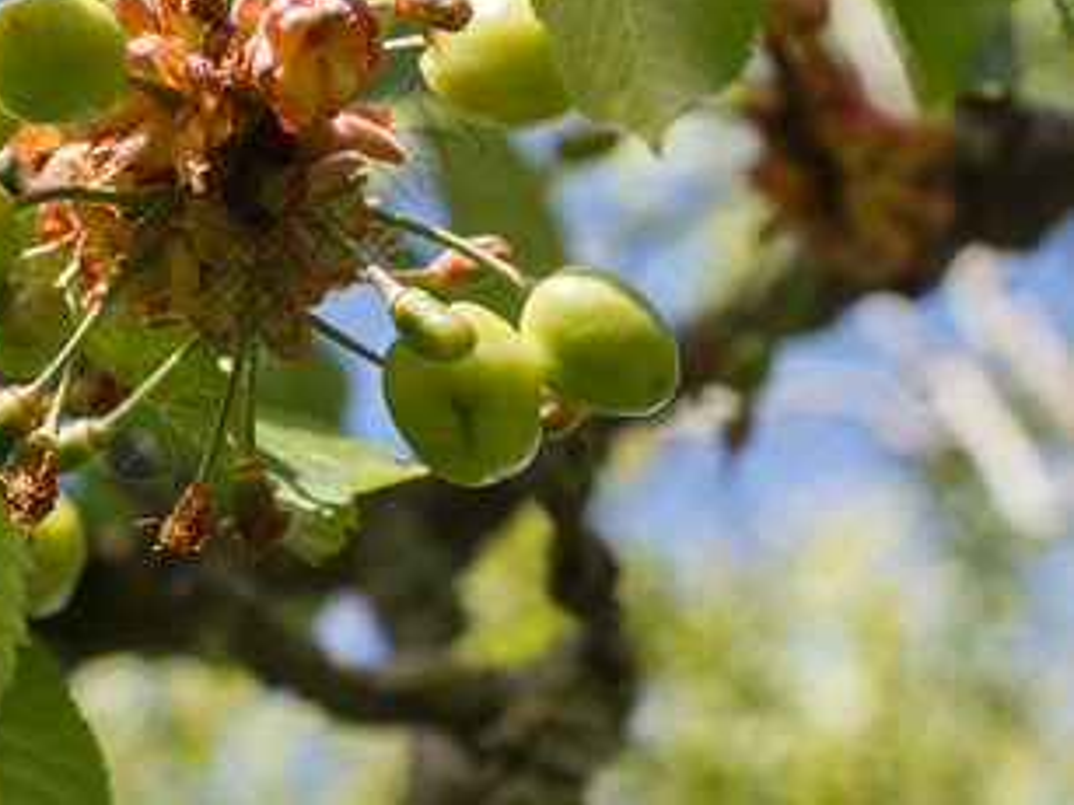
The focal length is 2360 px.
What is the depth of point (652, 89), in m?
0.148
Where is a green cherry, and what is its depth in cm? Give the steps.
Position in the image: (467, 404)
Opposite edges: (453, 306), (495, 481)
Apparent span = √((495 - 453)² + (481 - 306)²) = 180 px
True span ≈ 1.2 cm
Distance from the camera = focal length × true span / apparent span = 2360 × 1.2 / 180 = 15.7 cm
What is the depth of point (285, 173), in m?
0.167
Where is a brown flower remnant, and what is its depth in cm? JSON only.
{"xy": [222, 155], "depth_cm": 16.7}
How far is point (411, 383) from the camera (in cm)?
16.1
